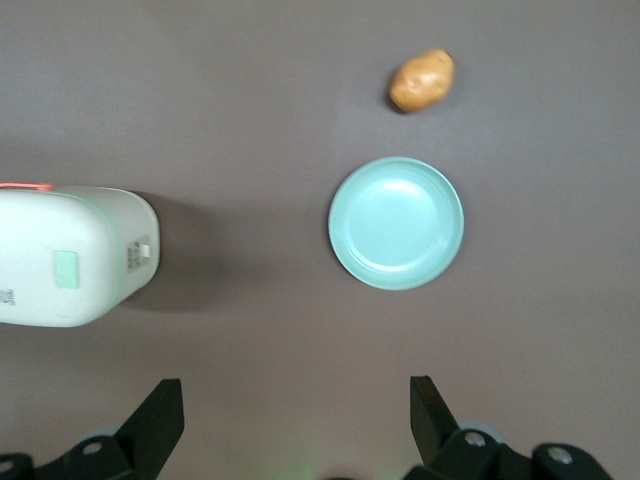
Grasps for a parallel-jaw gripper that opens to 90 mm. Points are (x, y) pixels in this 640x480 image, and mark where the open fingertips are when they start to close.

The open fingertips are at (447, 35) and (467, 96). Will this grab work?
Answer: No

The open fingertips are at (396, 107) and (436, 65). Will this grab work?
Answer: No

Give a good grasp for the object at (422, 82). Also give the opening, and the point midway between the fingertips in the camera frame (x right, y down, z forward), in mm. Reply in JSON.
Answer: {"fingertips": [[408, 54], [432, 113]], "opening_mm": 86, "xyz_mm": [134, -219, 535]}

